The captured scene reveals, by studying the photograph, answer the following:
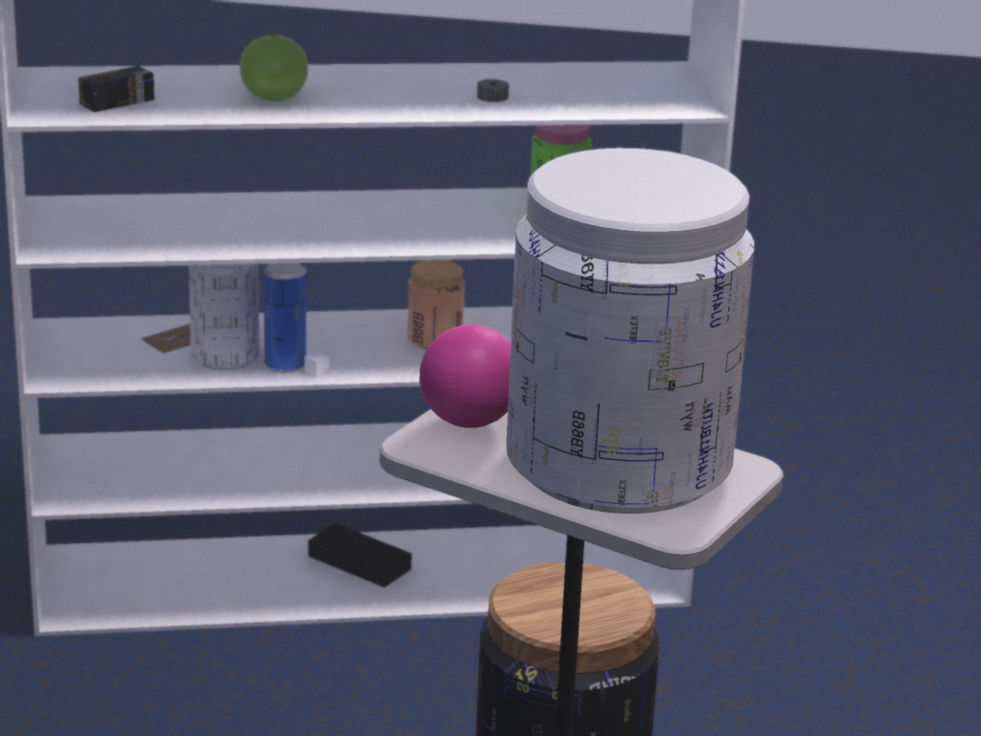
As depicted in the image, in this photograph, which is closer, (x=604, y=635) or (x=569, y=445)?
(x=569, y=445)

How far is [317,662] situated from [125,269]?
1.313 metres

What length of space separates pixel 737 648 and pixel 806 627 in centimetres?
11.3

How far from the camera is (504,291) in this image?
384.1 cm

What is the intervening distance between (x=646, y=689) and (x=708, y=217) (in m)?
0.328

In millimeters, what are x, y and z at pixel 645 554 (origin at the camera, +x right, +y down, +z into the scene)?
(55, 66, 766)

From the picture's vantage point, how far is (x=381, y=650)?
2.789 metres

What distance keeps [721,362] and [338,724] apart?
194.3 centimetres

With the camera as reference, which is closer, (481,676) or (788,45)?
(481,676)

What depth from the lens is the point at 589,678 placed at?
0.980 m

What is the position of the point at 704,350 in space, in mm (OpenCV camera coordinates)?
(75, -6, 756)

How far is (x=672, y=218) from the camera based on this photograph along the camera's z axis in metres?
0.738

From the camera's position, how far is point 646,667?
0.995 metres

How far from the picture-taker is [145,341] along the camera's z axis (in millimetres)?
2782

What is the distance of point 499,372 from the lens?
819 millimetres

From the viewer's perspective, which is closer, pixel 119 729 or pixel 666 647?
pixel 119 729

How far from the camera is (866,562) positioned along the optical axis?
303.7 cm
